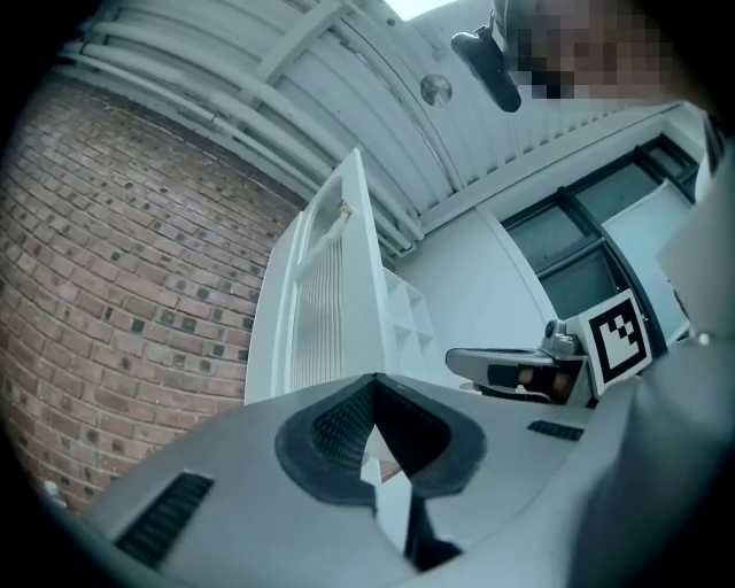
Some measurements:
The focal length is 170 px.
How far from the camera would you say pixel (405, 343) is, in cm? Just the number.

86.6

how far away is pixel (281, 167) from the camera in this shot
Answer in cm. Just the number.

87.5

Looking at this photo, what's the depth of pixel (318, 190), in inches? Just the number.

41.7

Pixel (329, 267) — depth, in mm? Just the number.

272

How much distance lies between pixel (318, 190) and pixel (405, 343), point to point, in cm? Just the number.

112.1

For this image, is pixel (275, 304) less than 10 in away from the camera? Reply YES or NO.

NO

